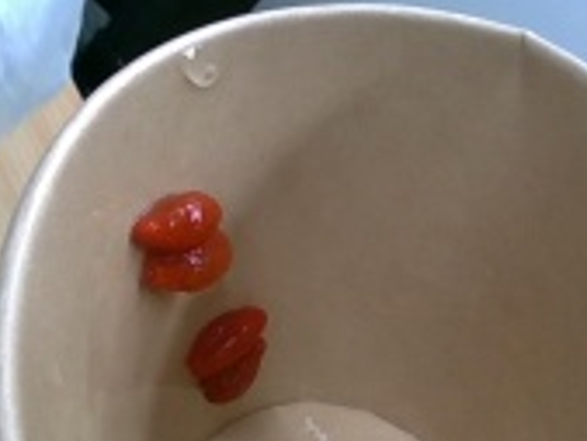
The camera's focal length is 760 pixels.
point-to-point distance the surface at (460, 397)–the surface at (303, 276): 1.4 inches
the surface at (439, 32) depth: 3.8 inches
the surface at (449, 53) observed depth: 3.9 inches
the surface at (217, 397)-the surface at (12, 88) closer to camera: the surface at (217, 397)
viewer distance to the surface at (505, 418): 4.9 inches
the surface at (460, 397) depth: 5.5 inches
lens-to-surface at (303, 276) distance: 5.4 inches
